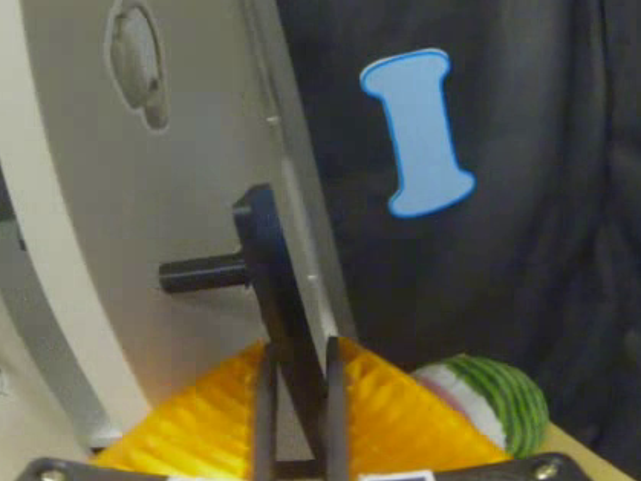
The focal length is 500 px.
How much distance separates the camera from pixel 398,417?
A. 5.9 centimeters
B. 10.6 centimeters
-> B
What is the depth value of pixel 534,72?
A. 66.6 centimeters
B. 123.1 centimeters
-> A
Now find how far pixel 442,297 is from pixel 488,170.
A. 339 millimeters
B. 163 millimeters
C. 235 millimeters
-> C
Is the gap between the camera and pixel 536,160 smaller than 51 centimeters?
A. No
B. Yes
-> A
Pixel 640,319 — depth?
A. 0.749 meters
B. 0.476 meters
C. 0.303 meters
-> A
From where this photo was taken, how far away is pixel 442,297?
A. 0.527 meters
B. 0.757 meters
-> B
